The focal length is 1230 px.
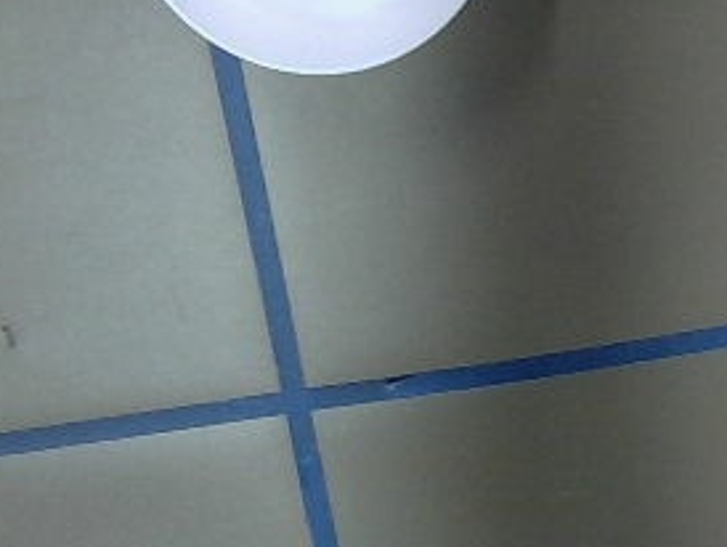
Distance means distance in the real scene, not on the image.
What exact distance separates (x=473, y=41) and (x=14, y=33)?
16.2cm

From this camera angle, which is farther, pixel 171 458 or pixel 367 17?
pixel 171 458

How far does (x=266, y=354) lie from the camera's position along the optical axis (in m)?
0.49

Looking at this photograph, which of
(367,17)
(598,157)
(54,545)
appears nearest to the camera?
(367,17)

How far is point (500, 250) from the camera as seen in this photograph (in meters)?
0.47

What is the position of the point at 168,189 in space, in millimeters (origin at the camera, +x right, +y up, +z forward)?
(-71, 31, 469)

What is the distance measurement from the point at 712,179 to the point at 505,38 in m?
0.10

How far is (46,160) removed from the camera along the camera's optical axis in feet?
1.53

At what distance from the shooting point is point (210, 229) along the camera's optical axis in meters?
0.47

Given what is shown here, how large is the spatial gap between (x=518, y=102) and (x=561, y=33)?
3.0cm

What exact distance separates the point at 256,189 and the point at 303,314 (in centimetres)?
5.3

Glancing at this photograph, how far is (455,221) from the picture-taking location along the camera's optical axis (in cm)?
46.7

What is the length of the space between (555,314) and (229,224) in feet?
0.42

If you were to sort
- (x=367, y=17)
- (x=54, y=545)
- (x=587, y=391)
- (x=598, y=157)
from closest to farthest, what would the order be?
(x=367, y=17), (x=598, y=157), (x=587, y=391), (x=54, y=545)

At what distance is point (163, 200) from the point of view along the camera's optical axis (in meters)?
0.47

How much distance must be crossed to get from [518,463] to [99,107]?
213 millimetres

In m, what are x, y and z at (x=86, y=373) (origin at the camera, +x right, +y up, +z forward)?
(-0.105, -0.038, 0.497)

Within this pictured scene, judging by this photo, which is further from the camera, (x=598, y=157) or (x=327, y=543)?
(x=327, y=543)

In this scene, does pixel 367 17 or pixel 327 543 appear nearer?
pixel 367 17

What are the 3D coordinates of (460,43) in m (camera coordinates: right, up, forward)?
(0.035, 0.083, 0.442)

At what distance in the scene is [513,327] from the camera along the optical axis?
48.2 centimetres

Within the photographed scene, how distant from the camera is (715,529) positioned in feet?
1.67

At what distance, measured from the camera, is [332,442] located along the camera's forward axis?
503 millimetres
